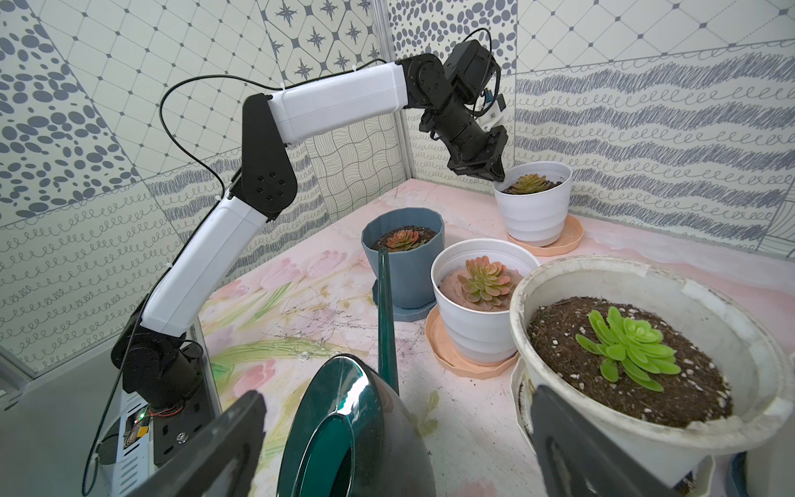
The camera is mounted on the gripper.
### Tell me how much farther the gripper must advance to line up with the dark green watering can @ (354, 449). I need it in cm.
Estimated 5 centimetres.

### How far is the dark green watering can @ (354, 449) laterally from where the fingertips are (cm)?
From here, 3 centimetres left.

